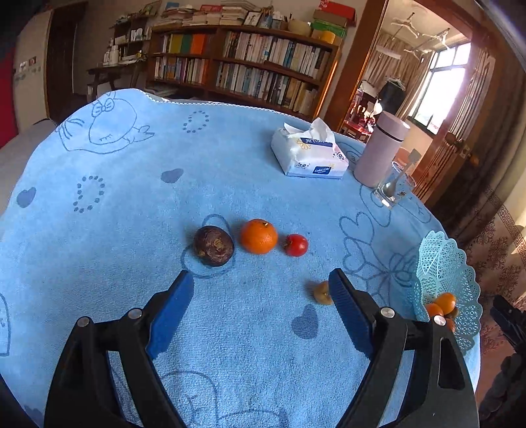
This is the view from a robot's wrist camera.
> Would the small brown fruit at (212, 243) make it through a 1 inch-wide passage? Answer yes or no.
No
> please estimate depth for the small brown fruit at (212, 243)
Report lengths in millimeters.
190
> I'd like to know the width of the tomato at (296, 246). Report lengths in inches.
1
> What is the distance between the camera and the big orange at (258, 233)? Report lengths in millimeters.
204
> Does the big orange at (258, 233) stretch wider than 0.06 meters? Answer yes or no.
No
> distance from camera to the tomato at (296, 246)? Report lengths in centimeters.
22
